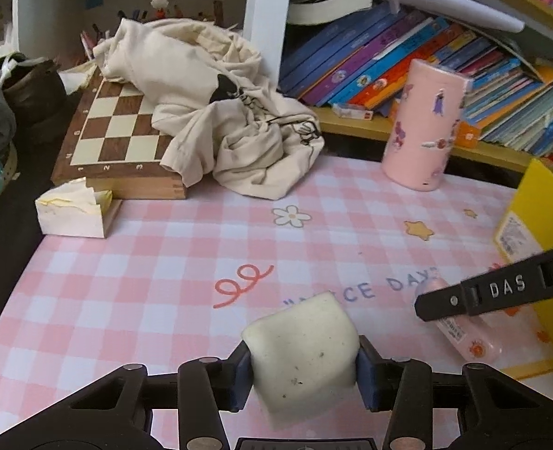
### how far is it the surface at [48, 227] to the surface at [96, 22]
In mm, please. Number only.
544

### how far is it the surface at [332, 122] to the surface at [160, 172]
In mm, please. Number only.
266

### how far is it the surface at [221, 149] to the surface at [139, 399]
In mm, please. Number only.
305

